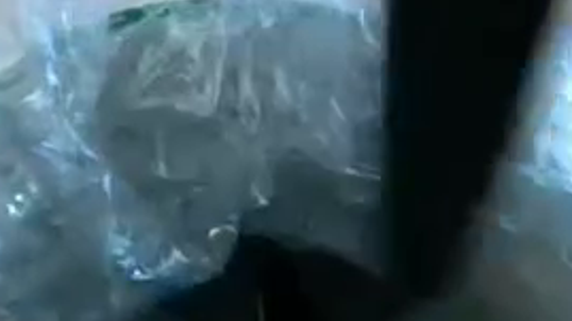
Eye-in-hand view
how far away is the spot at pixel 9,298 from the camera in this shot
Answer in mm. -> 122 mm
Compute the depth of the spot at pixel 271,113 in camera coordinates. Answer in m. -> 0.128 m
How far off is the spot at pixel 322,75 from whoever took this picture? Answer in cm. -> 12.9 cm
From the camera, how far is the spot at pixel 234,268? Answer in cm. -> 8.4 cm
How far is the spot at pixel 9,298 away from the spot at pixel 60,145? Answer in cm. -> 3.0 cm
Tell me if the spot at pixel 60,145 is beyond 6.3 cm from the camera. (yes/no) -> Yes
